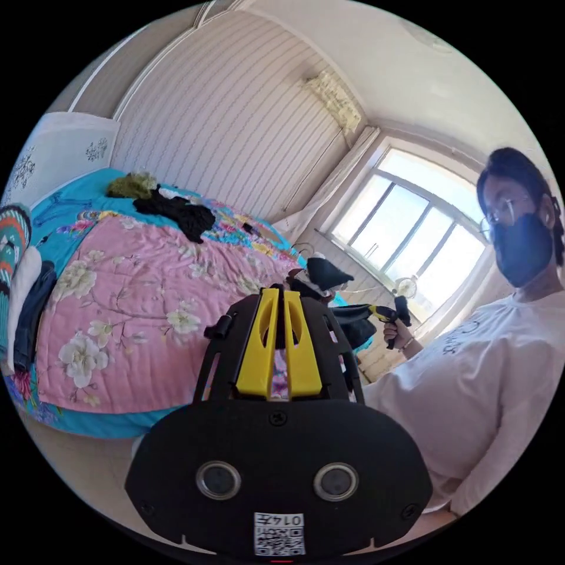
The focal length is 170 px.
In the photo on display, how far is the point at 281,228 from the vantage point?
93.75 inches

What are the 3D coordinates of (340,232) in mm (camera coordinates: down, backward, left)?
(-882, -2428, -884)

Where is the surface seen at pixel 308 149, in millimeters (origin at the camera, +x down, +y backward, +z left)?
(-1960, -1830, -344)

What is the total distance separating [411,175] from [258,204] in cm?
235.5

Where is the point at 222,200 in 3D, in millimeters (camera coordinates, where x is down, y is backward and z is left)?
(-1131, -1869, 800)

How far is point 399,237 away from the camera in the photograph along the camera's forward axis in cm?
179.6

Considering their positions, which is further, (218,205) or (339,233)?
(339,233)

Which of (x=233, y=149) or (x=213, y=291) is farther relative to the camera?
(x=233, y=149)

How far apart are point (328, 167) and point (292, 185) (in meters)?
0.687

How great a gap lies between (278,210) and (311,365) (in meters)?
2.617

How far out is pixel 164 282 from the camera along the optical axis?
0.482 m

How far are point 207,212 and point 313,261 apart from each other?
0.895 meters

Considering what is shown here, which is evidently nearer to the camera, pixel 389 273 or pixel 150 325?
pixel 150 325

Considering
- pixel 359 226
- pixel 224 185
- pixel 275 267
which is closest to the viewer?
pixel 275 267

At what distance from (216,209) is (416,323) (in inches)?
96.25

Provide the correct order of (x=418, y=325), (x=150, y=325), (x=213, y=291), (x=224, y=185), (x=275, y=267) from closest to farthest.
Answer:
(x=150, y=325), (x=213, y=291), (x=275, y=267), (x=418, y=325), (x=224, y=185)

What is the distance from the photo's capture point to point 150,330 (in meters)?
0.343

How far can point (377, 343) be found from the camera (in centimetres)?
172.4

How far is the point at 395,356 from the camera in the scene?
4.876ft

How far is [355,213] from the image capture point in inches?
88.98

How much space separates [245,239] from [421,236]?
205.5 centimetres

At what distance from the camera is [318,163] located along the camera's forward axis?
206.0cm

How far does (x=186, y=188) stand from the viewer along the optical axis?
1523mm
